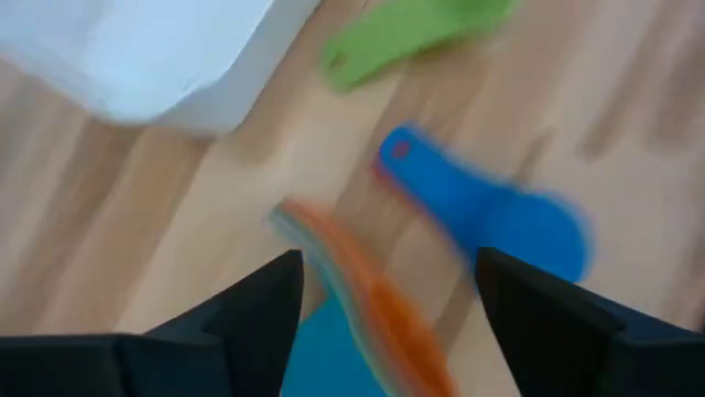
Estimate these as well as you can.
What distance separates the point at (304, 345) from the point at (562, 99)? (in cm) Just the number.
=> 22.6
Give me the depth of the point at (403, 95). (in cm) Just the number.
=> 22.9
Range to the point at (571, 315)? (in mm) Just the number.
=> 66
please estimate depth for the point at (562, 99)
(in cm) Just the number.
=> 23.3
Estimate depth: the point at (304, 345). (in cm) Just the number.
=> 21.1
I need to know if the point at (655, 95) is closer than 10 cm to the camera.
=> no
